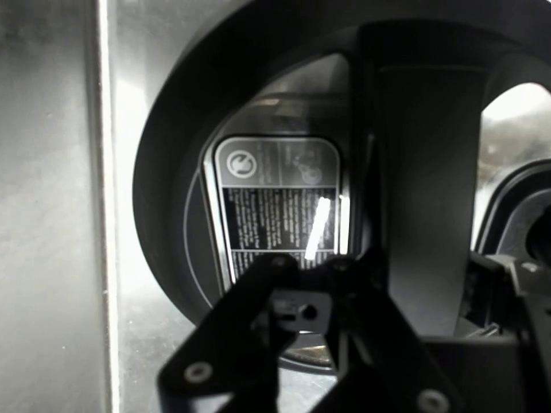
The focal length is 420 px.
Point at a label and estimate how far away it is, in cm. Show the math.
Position in the image: (278, 172)
Edges: (221, 210), (337, 196)
Apparent size = sqrt((337 - 221)^2 + (210 - 196)^2) = 117 px
Actual size: about 4.5 cm
Distance from the camera = focal length * actual size / apparent size = 420 * 4.5 / 117 = 16.2 cm
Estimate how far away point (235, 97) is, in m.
0.145
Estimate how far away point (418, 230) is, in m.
0.130
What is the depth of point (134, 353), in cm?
34.1
